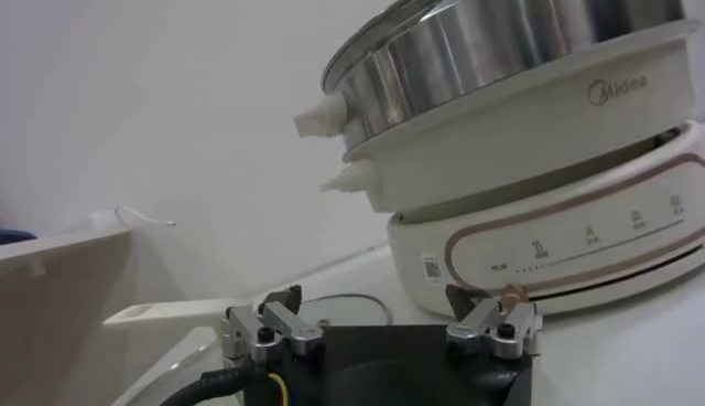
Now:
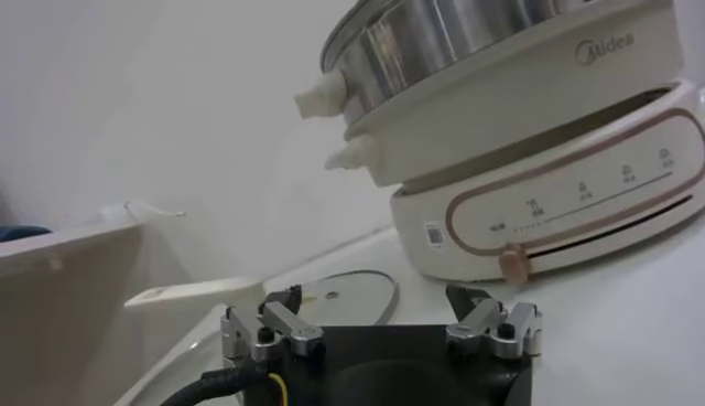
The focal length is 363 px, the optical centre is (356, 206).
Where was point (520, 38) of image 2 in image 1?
[531, 74]
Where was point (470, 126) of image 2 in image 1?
[475, 160]
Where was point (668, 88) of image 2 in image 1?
[678, 131]
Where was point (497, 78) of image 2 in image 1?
[505, 114]
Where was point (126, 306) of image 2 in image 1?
[107, 323]
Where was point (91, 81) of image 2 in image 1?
[90, 83]
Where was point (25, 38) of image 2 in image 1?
[25, 37]
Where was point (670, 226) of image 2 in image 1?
[679, 276]
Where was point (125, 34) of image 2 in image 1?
[126, 39]
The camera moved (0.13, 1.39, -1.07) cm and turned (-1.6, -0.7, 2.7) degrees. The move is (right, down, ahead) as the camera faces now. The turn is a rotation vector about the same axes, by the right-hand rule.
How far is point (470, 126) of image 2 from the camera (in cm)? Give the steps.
Match in image 1: (475, 160)
Lens distortion: small
With the camera's turn undone = (475, 160) rotated by (1.6, 0.7, -2.7) degrees = (478, 144)
Parallax in y = 144 - 126 = 18 px
Pixels from centre = 144 - 206 = -62 px
Depth = (focal length * move down - pixels from centre * move ahead) / parallax = (363 * 1.39 - (-62) * (-1.07)) / 18 = (504.57 - 66.34) / 18 = 438.23 / 18 = 24.3 cm
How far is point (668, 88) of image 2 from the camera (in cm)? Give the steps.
Match in image 1: (678, 131)
Lens distortion: small
With the camera's turn undone = (678, 131) rotated by (1.6, 0.7, -2.7) degrees = (684, 104)
Parallax in x = 684 - 668 = 16 px
Pixels from centre = 684 - 356 = 328 px
Depth = (focal length * move right - pixels from centre * move ahead) / parallax = (363 * 0.13 - 328 * (-1.07)) / 16 = (47.19 - (-350.96)) / 16 = 398.15 / 16 = 24.9 cm
